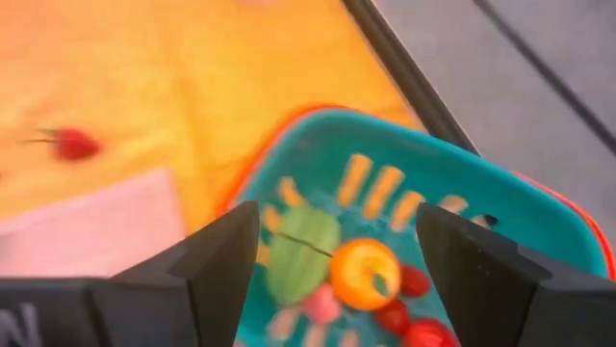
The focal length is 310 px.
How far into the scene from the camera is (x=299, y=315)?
25.0 cm

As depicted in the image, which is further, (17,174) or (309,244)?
(17,174)

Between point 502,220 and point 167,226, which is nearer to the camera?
point 502,220

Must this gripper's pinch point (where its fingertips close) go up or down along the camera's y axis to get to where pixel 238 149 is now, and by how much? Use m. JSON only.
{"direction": "up", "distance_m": 0.040}

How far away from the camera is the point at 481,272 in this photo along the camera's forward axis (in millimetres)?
72

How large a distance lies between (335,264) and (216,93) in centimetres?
21.7

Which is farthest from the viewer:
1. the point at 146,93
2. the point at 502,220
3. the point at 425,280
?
the point at 146,93

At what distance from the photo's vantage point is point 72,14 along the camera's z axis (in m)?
0.373

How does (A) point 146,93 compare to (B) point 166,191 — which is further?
(A) point 146,93

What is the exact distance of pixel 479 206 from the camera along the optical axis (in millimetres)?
229

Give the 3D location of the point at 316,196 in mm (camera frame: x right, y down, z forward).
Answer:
(9, 21, 277)

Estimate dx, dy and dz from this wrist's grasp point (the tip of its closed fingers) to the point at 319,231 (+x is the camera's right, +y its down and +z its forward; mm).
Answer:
(0, 28, 134)

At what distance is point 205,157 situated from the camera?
304 mm

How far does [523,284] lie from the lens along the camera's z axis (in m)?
0.060

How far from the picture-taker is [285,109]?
0.330 metres

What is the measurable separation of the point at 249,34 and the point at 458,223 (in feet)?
1.152

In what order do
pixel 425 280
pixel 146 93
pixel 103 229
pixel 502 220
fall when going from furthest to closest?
pixel 146 93 → pixel 103 229 → pixel 425 280 → pixel 502 220

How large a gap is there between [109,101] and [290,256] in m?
0.253

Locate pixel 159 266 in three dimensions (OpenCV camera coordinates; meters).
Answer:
(-0.030, 0.020, 0.065)

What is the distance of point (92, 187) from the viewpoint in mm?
288

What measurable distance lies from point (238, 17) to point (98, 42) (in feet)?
0.533

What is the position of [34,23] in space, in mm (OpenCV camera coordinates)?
(-318, -174, 365)

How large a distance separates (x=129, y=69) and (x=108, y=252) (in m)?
0.199

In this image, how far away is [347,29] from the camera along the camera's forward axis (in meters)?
0.379

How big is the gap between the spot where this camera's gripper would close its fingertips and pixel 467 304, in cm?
4.6

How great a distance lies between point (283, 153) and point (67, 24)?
0.346 meters

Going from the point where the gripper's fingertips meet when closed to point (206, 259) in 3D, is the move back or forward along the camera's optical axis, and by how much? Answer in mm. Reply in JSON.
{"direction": "back", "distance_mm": 38}
